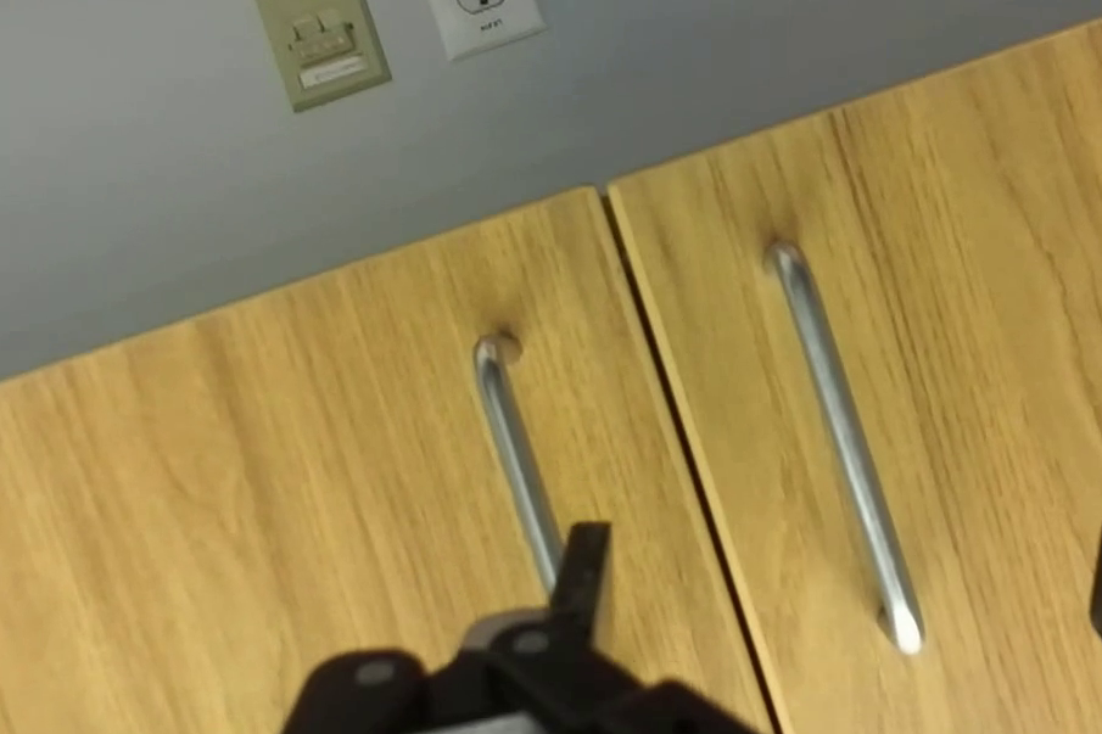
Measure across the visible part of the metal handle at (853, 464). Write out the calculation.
True span: about 10.8 cm
Edge pixels: (784, 242), (912, 654)
Span in the image = sqrt((912 - 784)^2 + (654 - 242)^2) = 431 px
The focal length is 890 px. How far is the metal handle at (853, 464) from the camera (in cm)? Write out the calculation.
Depth = focal length * true span / span in the image = 890 * 10.8 / 431 = 22.3 cm
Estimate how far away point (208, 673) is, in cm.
26.1
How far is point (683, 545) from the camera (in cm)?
25.5
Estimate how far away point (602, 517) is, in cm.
25.5
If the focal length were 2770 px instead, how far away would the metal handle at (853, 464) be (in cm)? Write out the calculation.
Depth = focal length * true span / span in the image = 2770 * 10.8 / 431 = 69.4 cm
